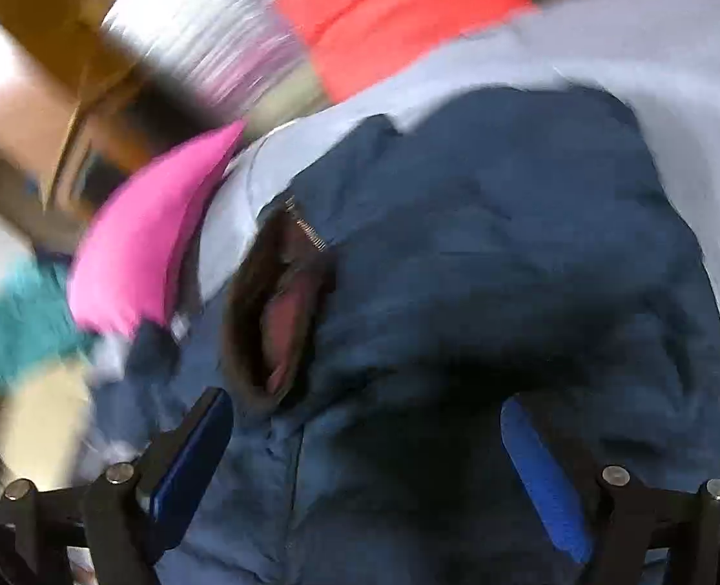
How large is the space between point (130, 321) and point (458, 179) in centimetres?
50.5

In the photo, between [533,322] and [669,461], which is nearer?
[669,461]

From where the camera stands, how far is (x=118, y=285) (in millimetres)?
522

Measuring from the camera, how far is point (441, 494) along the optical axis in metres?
0.157

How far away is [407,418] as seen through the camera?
0.629ft

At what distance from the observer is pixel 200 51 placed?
774 mm

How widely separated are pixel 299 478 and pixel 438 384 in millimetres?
107

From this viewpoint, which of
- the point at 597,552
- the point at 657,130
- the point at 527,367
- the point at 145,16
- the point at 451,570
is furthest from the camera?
the point at 145,16

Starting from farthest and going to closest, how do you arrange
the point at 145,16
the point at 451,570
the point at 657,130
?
the point at 145,16
the point at 657,130
the point at 451,570

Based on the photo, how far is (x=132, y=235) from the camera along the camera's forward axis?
53.8 centimetres

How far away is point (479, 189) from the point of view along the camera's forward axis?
0.221m

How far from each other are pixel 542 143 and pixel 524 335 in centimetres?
11.3

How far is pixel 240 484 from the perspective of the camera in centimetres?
25.9

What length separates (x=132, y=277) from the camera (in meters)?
0.524

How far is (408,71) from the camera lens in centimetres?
51.5

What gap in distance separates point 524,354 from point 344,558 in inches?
5.17

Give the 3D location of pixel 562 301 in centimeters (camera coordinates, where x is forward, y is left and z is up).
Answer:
(15.6, -8.7, -0.4)

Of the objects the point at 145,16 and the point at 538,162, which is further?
the point at 145,16

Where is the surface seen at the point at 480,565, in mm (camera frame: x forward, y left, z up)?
(127, -48, -110)

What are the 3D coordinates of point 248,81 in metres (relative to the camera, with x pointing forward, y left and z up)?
(0.848, 0.274, 0.517)

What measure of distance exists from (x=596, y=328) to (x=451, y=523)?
10.3cm

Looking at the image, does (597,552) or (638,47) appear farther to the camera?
(638,47)

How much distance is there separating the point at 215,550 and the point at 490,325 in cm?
24.9
